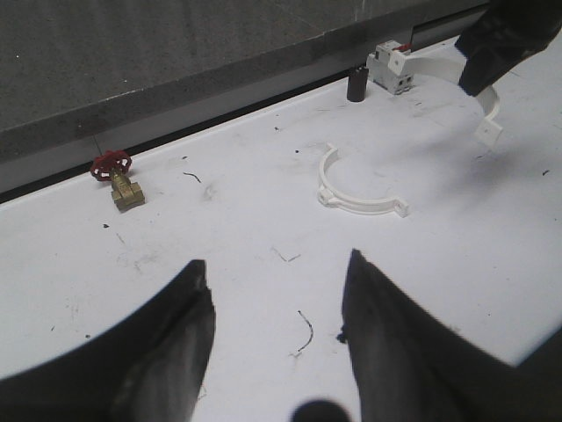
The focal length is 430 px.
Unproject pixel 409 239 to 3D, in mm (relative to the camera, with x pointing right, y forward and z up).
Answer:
(146, 492, -55)

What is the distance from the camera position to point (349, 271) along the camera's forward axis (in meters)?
0.123

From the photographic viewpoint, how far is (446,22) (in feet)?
2.746

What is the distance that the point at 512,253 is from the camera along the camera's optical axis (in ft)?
1.558

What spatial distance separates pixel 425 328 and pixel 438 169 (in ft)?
1.744

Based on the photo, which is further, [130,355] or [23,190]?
[23,190]

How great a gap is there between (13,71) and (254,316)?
1.563 ft

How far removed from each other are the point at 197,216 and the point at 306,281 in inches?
6.28

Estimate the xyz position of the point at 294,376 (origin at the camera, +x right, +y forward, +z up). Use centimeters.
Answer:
(1.1, 38.1, -16.3)

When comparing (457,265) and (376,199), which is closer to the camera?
(457,265)

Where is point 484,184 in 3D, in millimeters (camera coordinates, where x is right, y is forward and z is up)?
(261, 558, 9)

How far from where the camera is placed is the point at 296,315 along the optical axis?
42.4cm

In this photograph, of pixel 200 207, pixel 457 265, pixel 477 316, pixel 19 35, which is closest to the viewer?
pixel 477 316

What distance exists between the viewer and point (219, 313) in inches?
16.77

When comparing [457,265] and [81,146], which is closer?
[457,265]

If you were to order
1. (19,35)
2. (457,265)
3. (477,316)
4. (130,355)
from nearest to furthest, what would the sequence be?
(130,355) → (477,316) → (457,265) → (19,35)

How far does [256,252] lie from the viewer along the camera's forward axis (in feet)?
1.579

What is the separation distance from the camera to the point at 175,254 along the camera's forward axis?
48.1 centimetres

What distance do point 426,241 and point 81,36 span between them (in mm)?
591

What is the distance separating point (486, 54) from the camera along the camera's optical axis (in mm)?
420

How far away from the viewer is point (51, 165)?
55.8cm

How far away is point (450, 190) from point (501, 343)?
207mm

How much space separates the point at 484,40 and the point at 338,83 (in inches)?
14.31
